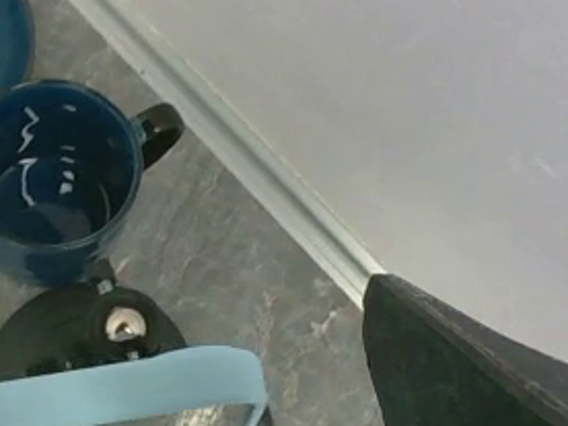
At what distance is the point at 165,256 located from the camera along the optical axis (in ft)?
1.502

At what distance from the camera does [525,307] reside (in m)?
0.454

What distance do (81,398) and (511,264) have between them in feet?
1.046

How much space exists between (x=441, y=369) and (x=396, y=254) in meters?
0.392

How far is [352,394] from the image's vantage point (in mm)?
462

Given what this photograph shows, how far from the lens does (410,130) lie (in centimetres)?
42.8

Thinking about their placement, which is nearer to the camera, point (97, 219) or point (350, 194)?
point (97, 219)

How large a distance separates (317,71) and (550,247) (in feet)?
0.485

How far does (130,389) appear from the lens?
0.165 m

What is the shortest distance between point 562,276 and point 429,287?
9.9 centimetres

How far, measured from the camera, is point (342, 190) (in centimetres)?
50.2

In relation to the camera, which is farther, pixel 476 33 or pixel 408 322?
pixel 476 33

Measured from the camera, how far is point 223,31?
0.488 metres

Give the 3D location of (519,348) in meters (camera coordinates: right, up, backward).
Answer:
(0.030, -0.017, -0.111)

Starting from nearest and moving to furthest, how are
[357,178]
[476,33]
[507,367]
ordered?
[507,367], [476,33], [357,178]

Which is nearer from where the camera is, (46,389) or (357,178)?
(46,389)

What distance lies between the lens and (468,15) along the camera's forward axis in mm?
354

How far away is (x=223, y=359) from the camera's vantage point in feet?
0.562

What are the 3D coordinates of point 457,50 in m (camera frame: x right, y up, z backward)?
(0.075, 0.072, -0.372)

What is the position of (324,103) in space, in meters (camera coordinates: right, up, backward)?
(0.021, 0.062, -0.463)

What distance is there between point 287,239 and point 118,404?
1.061ft

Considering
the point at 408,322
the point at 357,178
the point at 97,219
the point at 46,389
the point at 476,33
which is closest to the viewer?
the point at 408,322
